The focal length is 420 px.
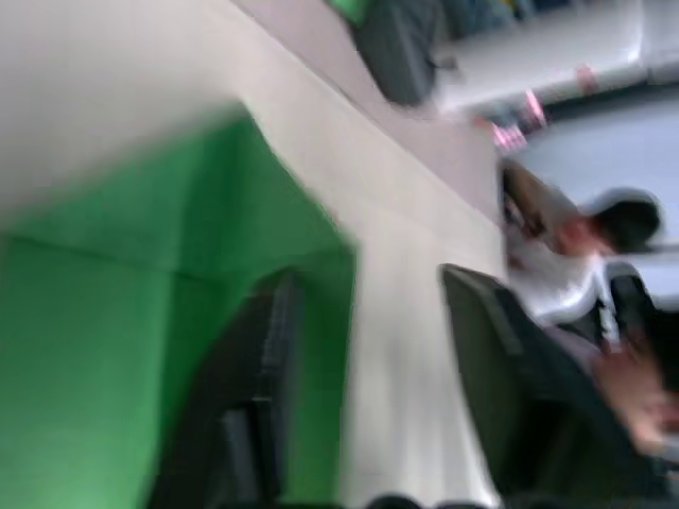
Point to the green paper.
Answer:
[127,350]

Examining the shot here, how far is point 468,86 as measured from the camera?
1.278 feet

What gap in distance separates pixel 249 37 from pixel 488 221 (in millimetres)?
548

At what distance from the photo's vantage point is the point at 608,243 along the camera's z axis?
3.079 feet

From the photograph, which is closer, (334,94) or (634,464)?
(634,464)

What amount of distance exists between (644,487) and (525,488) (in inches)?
0.79

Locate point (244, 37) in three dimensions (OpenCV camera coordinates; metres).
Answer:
(-0.047, -0.106, 0.204)

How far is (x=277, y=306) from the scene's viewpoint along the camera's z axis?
0.08 m

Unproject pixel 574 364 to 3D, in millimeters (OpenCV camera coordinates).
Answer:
(39, 19, 69)

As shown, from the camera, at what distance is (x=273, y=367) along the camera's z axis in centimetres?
6.7

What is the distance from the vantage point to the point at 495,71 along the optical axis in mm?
386

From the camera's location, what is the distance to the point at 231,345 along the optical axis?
71mm

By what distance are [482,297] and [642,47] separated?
0.37m

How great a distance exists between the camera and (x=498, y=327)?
0.07m

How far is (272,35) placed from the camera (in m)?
0.22

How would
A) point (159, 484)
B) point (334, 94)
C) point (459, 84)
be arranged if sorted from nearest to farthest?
point (159, 484) → point (334, 94) → point (459, 84)

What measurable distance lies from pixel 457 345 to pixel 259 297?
0.04 meters
